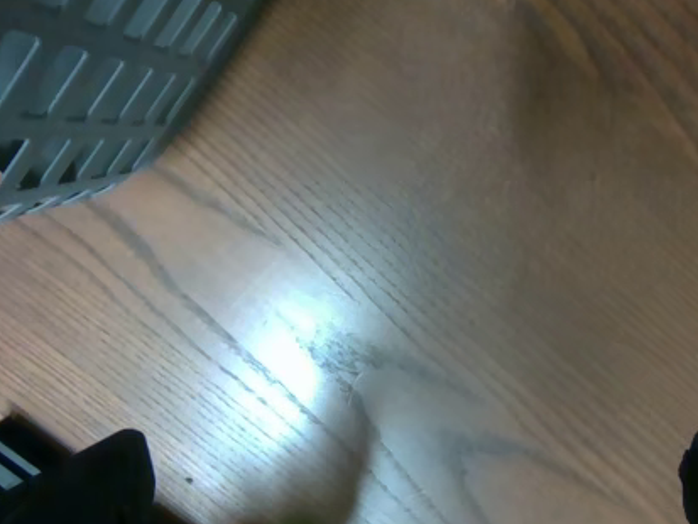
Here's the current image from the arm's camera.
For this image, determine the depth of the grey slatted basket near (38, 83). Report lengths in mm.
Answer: 182mm
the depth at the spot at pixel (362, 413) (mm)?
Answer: 341mm
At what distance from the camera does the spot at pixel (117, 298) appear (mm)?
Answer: 359mm
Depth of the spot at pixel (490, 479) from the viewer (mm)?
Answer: 333mm
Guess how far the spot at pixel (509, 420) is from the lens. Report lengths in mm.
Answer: 323mm
